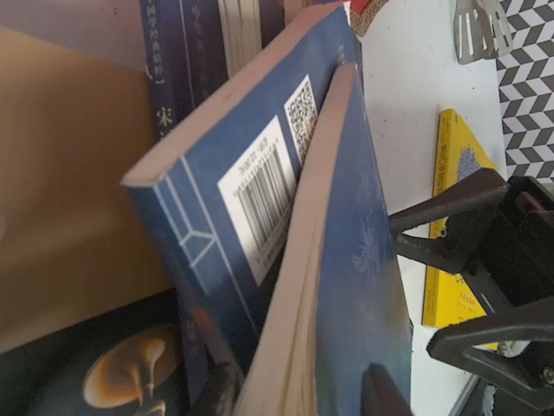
> Which is the far one, the spot at pixel [222, 415] or the spot at pixel [267, 260]?
The spot at pixel [267, 260] is further.
> Which is the far one, the spot at pixel [292, 124] or the spot at pixel [280, 341]?
The spot at pixel [292, 124] is further.
> Which is the far one, the spot at pixel [152, 21] or the spot at pixel [302, 341]?
The spot at pixel [152, 21] is further.
